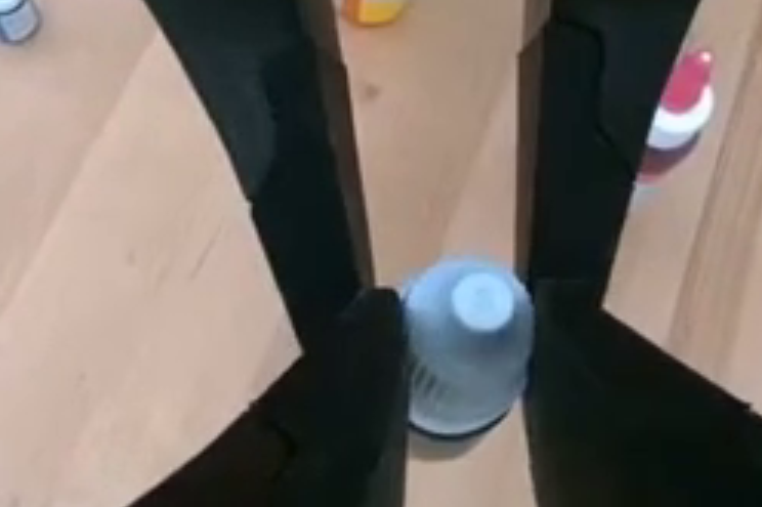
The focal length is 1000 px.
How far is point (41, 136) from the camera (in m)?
0.387
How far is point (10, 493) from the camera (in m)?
0.342
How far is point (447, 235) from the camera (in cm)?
39.0
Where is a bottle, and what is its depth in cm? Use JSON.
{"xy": [462, 351], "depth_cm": 10.4}
